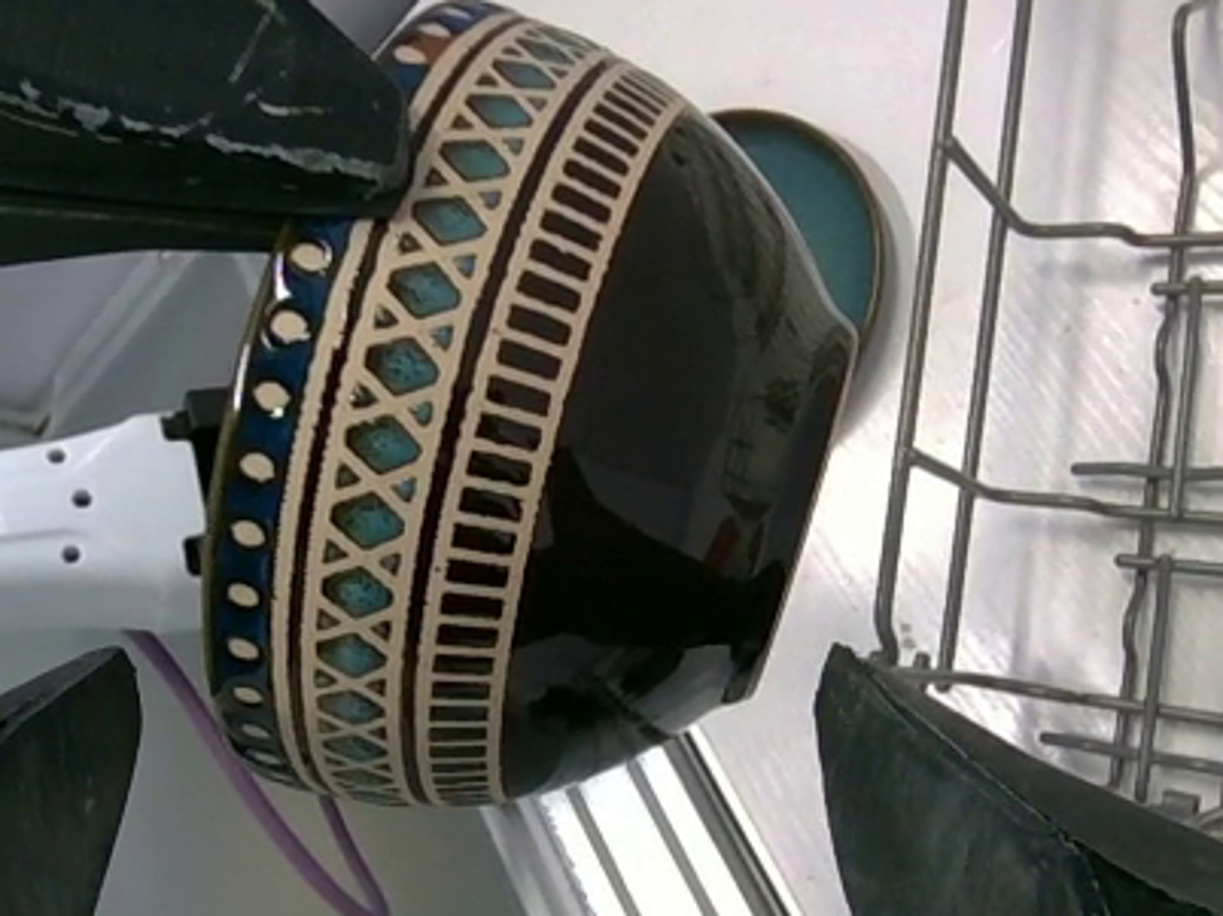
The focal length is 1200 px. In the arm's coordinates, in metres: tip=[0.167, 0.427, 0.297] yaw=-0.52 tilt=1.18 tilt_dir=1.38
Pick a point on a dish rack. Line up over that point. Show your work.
Dish rack: pixel (1175, 531)
Going straight down, the gripper lands at: (472, 680)
Error right in the picture ≈ 0.036 m
Error up in the picture ≈ 0.058 m
Picture right, in the arm's axes = (cos(yaw), sin(yaw)) = (cos(-0.52), sin(-0.52)) = (0.868, -0.497)
Picture up, in the arm's axes = (-sin(yaw), cos(yaw)) = (0.497, 0.868)
Move = error right × picture right + error up × picture up = 0.036 × (0.868, -0.497) + 0.058 × (0.497, 0.868) = (0.060, 0.032) m
Goal = tip + move = (0.167, 0.427) + (0.060, 0.032) = (0.227, 0.459) m
Distance to move = √(0.060² + 0.032²) = 0.068 m
Lined up to begin with (within 0.02 m)? 0.068 ≥ 0.02, so no
